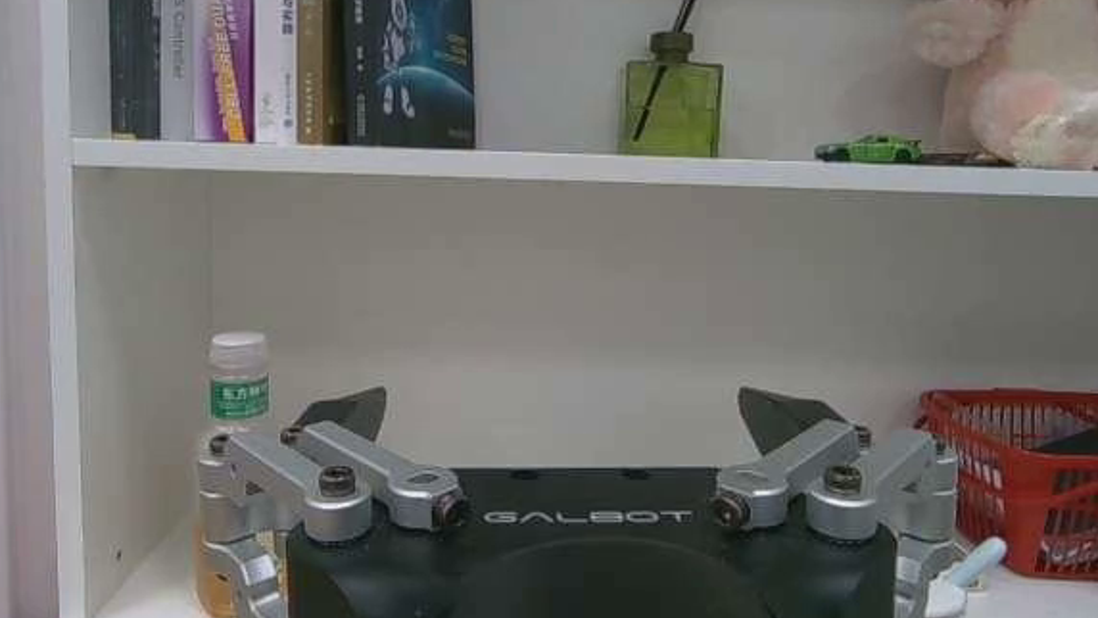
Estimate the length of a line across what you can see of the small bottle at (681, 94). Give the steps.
Actual size ~ 9.0 cm
Opposite edges: (625, 91), (721, 97)
Size in pixels = sqrt((721 - 625)**2 + (97 - 91)**2) = 96 px
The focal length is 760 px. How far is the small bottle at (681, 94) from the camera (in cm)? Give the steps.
Distance = focal length * actual size / size in pixels = 760 * 9.0 / 96 = 71.2 cm
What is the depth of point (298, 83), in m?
0.54
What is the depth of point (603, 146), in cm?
74.7
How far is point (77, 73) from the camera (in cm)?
50.4
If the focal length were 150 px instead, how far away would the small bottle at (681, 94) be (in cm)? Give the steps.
Distance = focal length * actual size / size in pixels = 150 * 9.0 / 96 = 14.1 cm
